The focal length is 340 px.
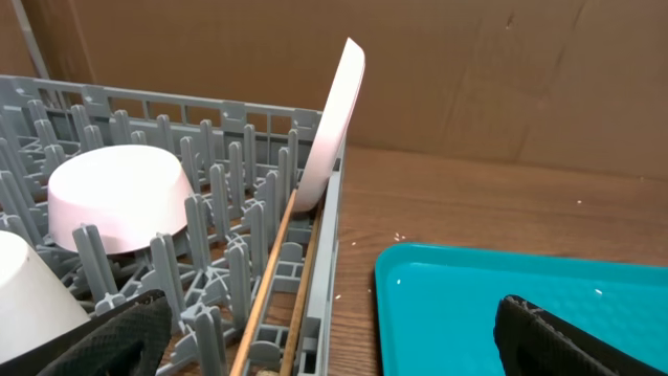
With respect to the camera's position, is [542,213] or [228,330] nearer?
[228,330]

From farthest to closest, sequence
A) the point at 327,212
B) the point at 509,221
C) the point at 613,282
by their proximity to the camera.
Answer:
the point at 509,221
the point at 613,282
the point at 327,212

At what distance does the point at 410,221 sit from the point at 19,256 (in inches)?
14.34

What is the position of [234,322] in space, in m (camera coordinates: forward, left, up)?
(0.249, 0.073, -0.099)

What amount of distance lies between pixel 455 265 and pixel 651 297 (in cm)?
20.0

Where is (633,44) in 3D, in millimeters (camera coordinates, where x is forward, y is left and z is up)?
(511, -456, 218)

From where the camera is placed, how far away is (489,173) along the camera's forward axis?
1.888ft

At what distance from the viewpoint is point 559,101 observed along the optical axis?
22.01 inches

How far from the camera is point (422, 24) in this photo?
50.7 centimetres

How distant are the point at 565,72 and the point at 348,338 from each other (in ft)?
1.76

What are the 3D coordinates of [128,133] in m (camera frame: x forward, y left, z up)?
(0.417, 0.254, 0.067)

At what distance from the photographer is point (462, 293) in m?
0.33

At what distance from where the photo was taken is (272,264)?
29.2 centimetres

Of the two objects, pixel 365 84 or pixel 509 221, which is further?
pixel 365 84

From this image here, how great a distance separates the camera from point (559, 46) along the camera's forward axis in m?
0.52

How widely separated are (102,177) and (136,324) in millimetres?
241

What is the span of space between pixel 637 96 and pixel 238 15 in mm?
655

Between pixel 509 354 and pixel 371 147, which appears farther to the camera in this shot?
pixel 371 147

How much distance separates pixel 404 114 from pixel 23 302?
532 millimetres

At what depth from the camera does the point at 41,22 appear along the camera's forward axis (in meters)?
0.54

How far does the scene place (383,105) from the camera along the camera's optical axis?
0.58 m

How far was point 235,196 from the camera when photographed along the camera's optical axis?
38.3cm

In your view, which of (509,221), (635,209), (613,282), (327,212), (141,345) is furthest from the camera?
(635,209)
